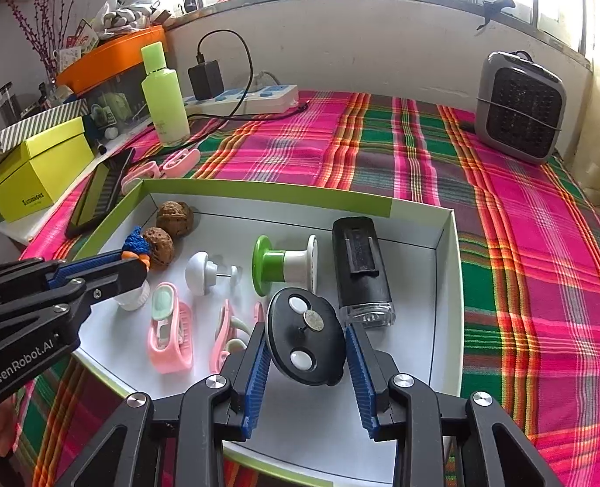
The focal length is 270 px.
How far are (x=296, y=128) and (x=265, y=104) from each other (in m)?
0.09

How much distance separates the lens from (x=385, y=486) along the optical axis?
0.250ft

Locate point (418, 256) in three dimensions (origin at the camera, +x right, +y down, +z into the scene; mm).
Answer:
(75, 7, 160)

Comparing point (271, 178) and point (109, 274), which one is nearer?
point (109, 274)

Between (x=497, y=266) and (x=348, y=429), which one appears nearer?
(x=348, y=429)

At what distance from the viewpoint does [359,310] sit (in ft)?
0.39

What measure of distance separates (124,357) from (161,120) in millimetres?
304

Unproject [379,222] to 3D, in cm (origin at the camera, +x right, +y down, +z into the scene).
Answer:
(4.9, -1.4, 16.2)

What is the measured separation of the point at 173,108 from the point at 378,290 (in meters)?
0.34

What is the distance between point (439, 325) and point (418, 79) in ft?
1.62

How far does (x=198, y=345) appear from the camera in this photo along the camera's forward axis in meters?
0.14

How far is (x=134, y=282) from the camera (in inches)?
5.28

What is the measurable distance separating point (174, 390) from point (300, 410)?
0.226ft

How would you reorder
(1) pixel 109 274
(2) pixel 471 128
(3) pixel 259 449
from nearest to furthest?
1. (3) pixel 259 449
2. (1) pixel 109 274
3. (2) pixel 471 128

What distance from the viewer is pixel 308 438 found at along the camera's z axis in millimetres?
99

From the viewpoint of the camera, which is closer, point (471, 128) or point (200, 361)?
point (200, 361)

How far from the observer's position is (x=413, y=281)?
0.489 ft

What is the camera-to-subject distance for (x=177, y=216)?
0.586 ft

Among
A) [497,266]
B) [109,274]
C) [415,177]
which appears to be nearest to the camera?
[109,274]

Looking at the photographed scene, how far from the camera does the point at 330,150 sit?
25.2cm

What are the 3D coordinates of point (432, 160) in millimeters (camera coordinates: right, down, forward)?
(134, -86, 241)

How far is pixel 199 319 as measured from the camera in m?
0.15

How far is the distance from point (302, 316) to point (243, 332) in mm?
38
